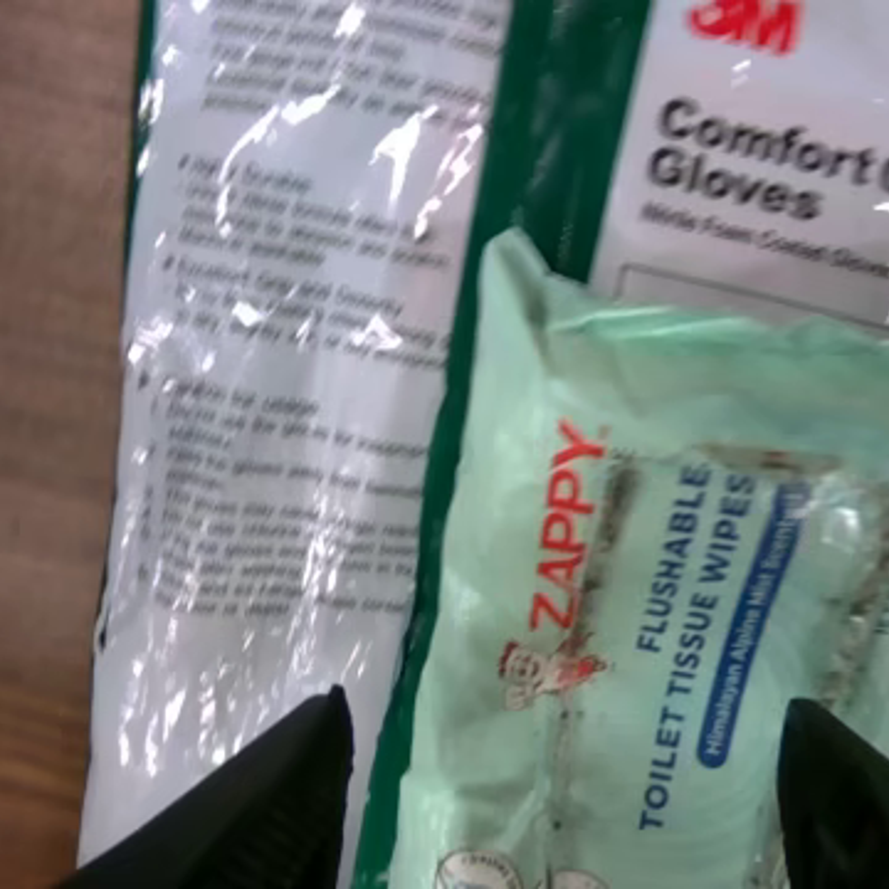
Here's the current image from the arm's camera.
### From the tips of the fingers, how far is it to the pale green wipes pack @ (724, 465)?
approx 4.0 centimeters

